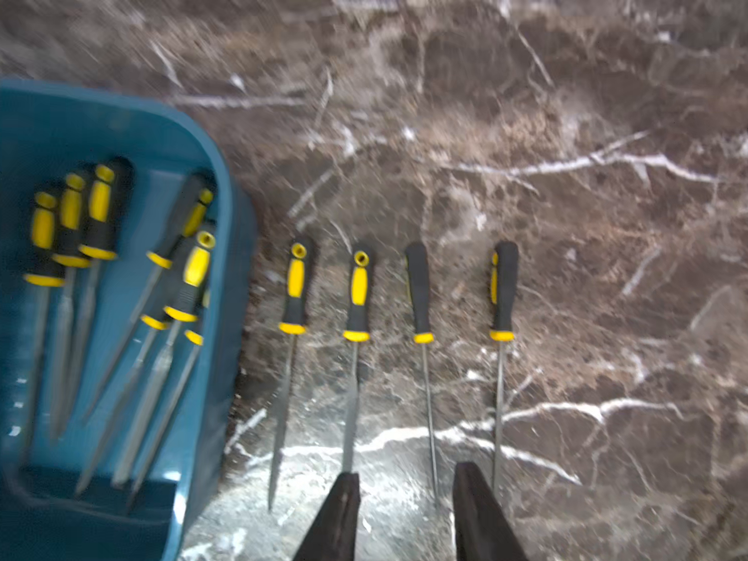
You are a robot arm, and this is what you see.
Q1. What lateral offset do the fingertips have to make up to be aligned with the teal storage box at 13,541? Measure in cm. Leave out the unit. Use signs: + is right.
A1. -22.7

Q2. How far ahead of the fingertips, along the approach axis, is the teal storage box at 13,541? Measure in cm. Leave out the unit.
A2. 5.2

